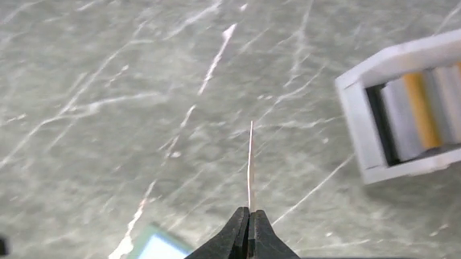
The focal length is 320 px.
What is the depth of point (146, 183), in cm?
37.8
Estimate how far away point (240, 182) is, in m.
0.372
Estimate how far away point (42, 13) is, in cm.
40.4
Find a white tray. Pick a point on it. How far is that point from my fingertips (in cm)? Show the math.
Where the fingertips would meet: pixel (256, 212), depth ≈ 14.9 cm
White tray: pixel (418, 164), depth ≈ 29.2 cm
Forward = object depth - fingertip depth = 29.2 - 14.9 = 14.3 cm
Right of the fingertips ≈ 14.7 cm
Down from the fingertips ≈ -2.8 cm
Total distance = sqrt(forward^2 + right^2 + down^2) = sqrt(14.3^2 + 14.7^2 + (-2.8)^2) = 20.7 cm
